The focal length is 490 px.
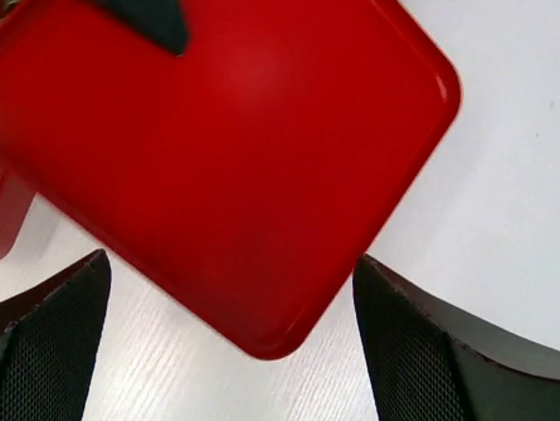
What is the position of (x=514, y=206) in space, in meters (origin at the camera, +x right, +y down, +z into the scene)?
(0.178, -0.003, 0.391)

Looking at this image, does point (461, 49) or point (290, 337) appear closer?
point (290, 337)

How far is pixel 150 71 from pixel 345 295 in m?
0.226

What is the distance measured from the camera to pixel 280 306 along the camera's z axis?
0.771ft

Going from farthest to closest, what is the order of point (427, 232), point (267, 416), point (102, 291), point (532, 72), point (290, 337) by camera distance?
point (532, 72) → point (427, 232) → point (267, 416) → point (290, 337) → point (102, 291)

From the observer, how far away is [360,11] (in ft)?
0.831

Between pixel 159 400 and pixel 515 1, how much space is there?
0.417 m

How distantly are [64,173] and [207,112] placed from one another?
0.219 feet

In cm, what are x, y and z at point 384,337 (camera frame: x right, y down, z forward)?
(2.5, 3.0, 12.1)

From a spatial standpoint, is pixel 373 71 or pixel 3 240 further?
pixel 3 240

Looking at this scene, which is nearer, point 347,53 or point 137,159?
point 137,159

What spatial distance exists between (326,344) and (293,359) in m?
0.026

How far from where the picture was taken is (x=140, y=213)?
0.205 metres

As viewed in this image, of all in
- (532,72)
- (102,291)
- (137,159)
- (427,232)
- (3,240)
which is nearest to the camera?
(102,291)

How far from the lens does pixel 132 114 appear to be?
7.96 inches

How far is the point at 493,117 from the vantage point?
1.308 feet

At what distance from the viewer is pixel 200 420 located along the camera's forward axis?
1.120 ft

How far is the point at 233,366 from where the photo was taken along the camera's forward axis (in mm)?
349

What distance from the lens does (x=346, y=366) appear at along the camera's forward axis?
0.359 meters

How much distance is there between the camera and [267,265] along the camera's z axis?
0.765ft

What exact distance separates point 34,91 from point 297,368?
0.844 feet

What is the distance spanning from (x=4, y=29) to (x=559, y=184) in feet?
1.287

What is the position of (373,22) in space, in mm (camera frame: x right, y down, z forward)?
(47, -97, 256)
